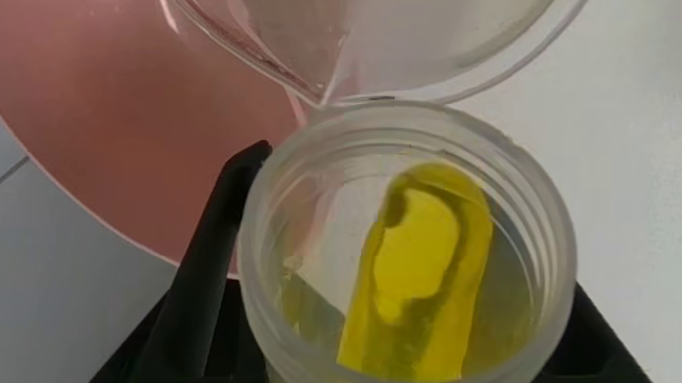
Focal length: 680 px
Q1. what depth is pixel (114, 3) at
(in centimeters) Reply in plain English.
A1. The distance between the camera and pixel (114, 3) comes out to 25.7 centimeters.

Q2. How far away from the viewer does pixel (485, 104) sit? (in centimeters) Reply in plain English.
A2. Pixel (485, 104) sits 23.8 centimeters from the camera.

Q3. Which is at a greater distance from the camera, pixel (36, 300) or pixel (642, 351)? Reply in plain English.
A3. Of pixel (36, 300) and pixel (642, 351), the camera is farther from pixel (36, 300).

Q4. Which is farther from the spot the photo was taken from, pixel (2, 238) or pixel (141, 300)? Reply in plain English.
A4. Between pixel (141, 300) and pixel (2, 238), the one that lies farther from the camera is pixel (141, 300).

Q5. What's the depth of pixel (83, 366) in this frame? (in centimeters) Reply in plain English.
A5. The distance from the camera to pixel (83, 366) is 63.6 centimeters.

